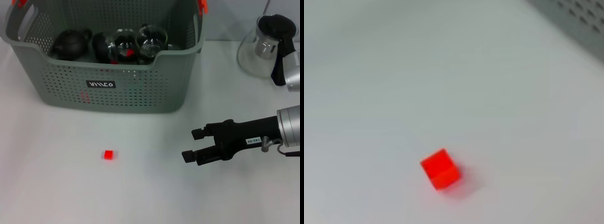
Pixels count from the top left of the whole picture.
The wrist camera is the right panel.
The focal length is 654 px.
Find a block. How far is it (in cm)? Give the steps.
Position in the image: (439, 169)
Endpoints: (432, 155), (451, 186)
Apparent size = sqrt((451 - 432)^2 + (186 - 155)^2) = 36 px
Real size: about 1.9 cm
Distance from the camera = focal length * real size / apparent size = 654 * 1.9 / 36 = 34.5 cm
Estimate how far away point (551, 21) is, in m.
0.388
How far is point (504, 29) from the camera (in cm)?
41.8
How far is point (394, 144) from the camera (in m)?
0.387
